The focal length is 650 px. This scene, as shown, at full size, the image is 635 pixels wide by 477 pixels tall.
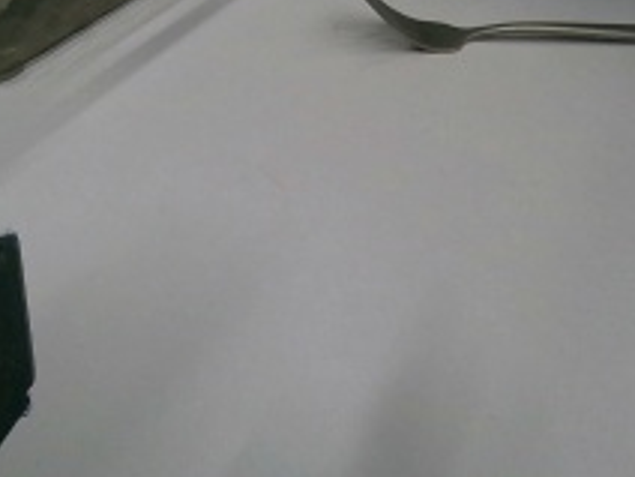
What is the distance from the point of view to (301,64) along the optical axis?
0.258 metres

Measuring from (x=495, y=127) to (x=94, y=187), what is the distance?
0.150 m

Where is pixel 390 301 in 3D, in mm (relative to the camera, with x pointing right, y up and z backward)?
(21, -18, -189)

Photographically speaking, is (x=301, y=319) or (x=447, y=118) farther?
(x=447, y=118)

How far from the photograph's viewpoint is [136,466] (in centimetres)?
14.7

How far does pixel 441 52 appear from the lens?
11.05 inches

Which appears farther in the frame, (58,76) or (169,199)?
(58,76)

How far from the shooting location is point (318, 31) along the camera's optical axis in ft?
0.907

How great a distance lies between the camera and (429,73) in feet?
0.879

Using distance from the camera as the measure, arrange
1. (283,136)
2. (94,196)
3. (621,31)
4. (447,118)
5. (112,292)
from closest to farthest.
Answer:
1. (112,292)
2. (94,196)
3. (283,136)
4. (447,118)
5. (621,31)

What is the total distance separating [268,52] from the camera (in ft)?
0.856

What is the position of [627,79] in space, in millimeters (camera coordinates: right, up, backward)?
(136, 70, -289)

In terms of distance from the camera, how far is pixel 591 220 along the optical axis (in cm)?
22.5

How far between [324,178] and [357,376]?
7.3 cm

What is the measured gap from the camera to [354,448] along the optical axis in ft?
0.519

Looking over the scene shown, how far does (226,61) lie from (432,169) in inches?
3.61

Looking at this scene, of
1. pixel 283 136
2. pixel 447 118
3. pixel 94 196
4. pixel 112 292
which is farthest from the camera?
pixel 447 118

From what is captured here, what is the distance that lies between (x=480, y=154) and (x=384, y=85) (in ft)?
0.158

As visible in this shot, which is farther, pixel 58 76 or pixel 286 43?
pixel 286 43

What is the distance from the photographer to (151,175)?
0.206 meters

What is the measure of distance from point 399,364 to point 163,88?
0.133 m

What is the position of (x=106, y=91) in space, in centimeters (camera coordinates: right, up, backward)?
(-7.6, 5.3, -23.0)
